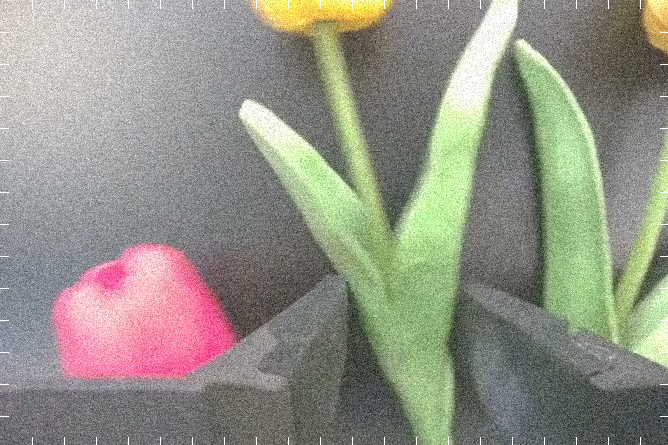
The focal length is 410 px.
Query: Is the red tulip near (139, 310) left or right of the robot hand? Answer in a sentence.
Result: That's left.
